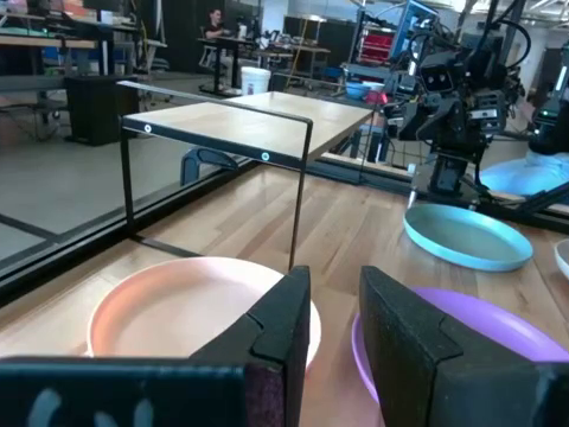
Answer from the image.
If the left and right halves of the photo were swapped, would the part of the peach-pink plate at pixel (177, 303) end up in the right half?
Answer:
yes
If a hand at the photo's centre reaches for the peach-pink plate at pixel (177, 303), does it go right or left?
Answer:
left
